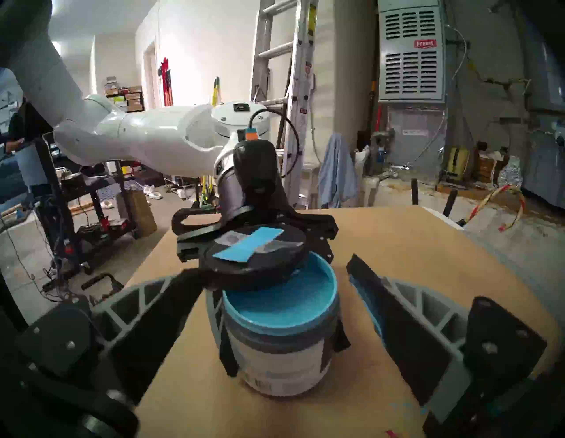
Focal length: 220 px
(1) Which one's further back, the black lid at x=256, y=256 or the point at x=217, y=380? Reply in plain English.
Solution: In terms of distance to the camera, between the black lid at x=256, y=256 and the point at x=217, y=380 the larger belongs to the point at x=217, y=380.
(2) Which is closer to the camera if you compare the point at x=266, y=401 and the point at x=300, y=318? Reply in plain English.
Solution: Weighing the point at x=266, y=401 against the point at x=300, y=318 for camera distance, the nearer is the point at x=300, y=318.
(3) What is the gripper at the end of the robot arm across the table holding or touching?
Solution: It is holding a round black lid with a strip of tape on top.
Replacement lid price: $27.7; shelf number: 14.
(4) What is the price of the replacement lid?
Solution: The replacement lid costs $27.7.
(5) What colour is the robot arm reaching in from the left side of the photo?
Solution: White
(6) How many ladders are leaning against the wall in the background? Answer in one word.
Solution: One
